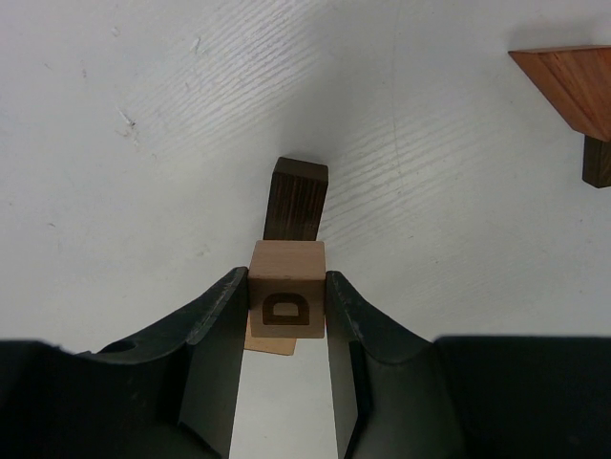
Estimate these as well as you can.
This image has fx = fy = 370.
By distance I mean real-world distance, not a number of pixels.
Prompt: I'm wondering how far point (574, 134) is from point (40, 118).
Response: That's roughly 302 millimetres.

Prompt: So how far away from us is point (40, 118) in this picture?
Response: 213 millimetres.

Prompt: From the camera's point of view, is point (162, 89) more than 400 millimetres away?
Response: no

Prompt: From the camera's point of view, is point (447, 54) or point (224, 346) farther away?
Response: The farther one is point (447, 54).

